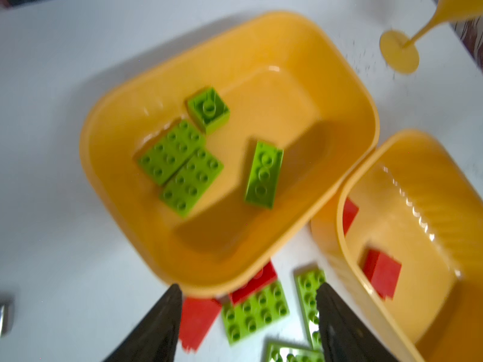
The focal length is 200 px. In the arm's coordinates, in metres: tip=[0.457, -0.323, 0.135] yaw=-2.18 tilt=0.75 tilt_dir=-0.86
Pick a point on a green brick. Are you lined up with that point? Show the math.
Green brick: pixel (247, 317)
Spot straight below the gripper: (226, 269)
Gap right in the picture ≈ 0.026 m
Gap up in the picture ≈ -0.046 m
Picture right, in the arm's axes = (cos(yaw), sin(yaw)) = (cos(-2.18), sin(-2.18)) = (-0.572, -0.820)
Picture up, in the arm's axes = (-sin(yaw), cos(yaw)) = (0.820, -0.572)
Move = gap right × picture right + gap up × picture up = 0.026 × (-0.572, -0.820) + (-0.046) × (0.820, -0.572) = (-0.053, 0.005) m
New position = tip + move = (0.457, -0.323) + (-0.053, 0.005) = (0.404, -0.318) m
Distance to move = √((-0.053)² + 0.005²) = 0.053 m
Lined up (within 0.02 m)? 0.053 ≥ 0.02, so no
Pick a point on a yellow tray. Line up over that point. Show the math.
Yellow tray: pixel (297, 98)
Spot straight below the gripper: (226, 269)
Gap right in the picture ≈ 0.092 m
Gap up in the picture ≈ 0.181 m
Picture right, in the arm's axes = (cos(yaw), sin(yaw)) = (cos(-2.18), sin(-2.18)) = (-0.572, -0.820)
Picture up, in the arm's axes = (-sin(yaw), cos(yaw)) = (0.820, -0.572)
Move = gap right × picture right + gap up × picture up = 0.092 × (-0.572, -0.820) + 0.181 × (0.820, -0.572) = (0.096, -0.179) m
New position = tip + move = (0.457, -0.323) + (0.096, -0.179) = (0.553, -0.502) m
Distance to move = √(0.096² + (-0.179)²) = 0.203 m
Already lined up (within 0.02 m)? 0.203 ≥ 0.02, so no
